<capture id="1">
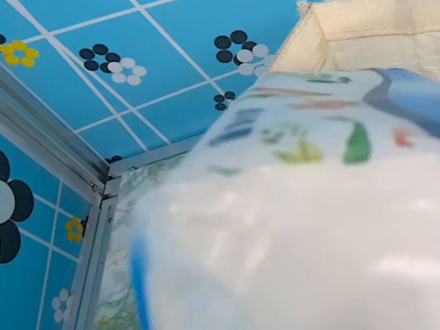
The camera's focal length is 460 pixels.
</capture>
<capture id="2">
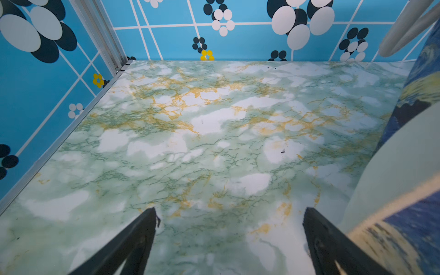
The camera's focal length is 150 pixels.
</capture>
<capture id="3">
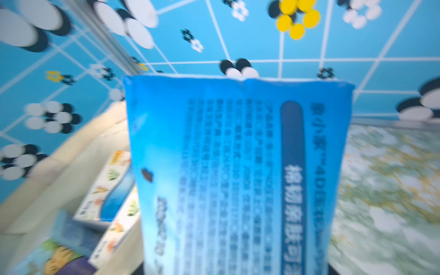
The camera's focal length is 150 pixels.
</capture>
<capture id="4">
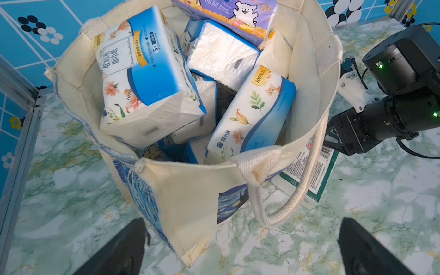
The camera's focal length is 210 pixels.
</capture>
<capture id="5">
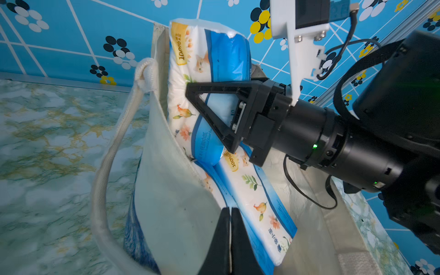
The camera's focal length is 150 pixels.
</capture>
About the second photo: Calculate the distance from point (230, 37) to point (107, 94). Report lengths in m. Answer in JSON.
{"estimate_m": 0.30}

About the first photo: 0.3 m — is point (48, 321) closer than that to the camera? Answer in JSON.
{"estimate": false}

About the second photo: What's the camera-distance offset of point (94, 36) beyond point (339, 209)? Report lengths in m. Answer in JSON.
{"estimate_m": 0.18}

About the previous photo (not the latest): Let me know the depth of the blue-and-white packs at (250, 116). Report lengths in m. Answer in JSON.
{"estimate_m": 0.25}

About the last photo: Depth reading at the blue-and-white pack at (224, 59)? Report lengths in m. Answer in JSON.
{"estimate_m": 0.14}

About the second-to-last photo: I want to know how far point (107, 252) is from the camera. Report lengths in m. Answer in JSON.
{"estimate_m": 0.08}

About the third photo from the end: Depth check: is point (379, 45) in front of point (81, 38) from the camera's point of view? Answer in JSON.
{"estimate": true}

